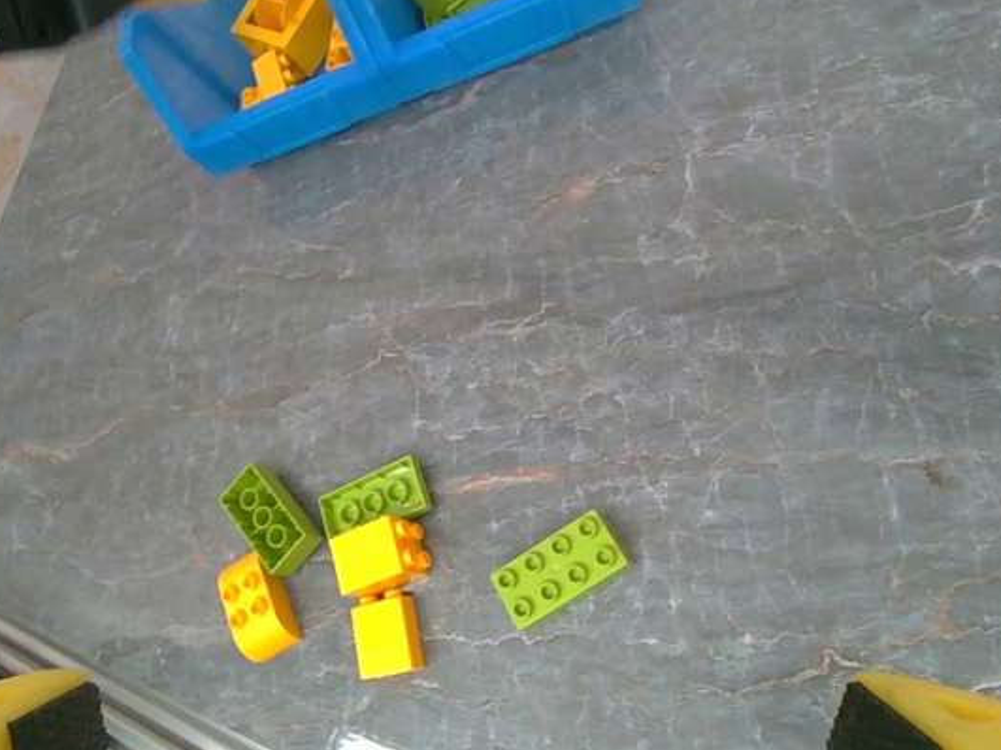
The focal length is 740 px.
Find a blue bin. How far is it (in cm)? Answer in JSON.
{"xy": [181, 51], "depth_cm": 49.7}
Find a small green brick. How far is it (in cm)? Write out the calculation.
Position in the image: (579, 556)
Endpoints: (504, 603), (613, 536)
Apparent span = sqrt((613 - 504)^2 + (603 - 536)^2) = 128 px
True span ≈ 6.3 cm
Distance = focal length * true span / apparent span = 740 * 6.3 / 128 = 36.4 cm
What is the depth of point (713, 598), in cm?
34.5
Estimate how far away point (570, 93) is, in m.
0.447
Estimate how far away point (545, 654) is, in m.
0.370
